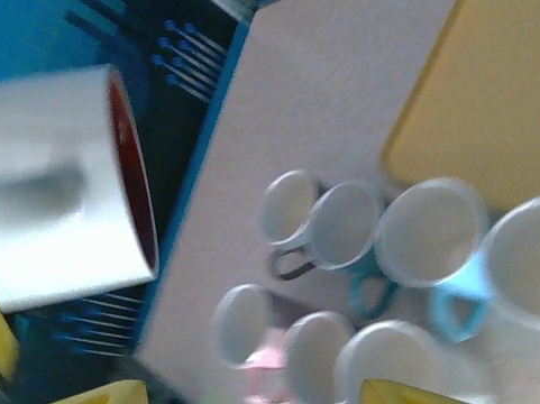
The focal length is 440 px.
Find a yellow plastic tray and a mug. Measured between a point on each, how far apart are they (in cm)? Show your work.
Yellow plastic tray: pixel (503, 115), depth ≈ 41.3 cm
Mug: pixel (432, 228), depth ≈ 37.2 cm
Offset in the image plane ≈ 13.8 cm
Depth offset = 41.3 − 37.2 = 4.1 cm
Straight-line distance = √(offset in the image plane² + depth offset²) = √(13.8² + 4.1²) = 14.4 cm
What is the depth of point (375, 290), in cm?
46.6
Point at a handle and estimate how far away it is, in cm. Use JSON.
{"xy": [442, 317], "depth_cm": 31.0}
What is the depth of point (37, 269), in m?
0.146
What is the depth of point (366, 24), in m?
0.604
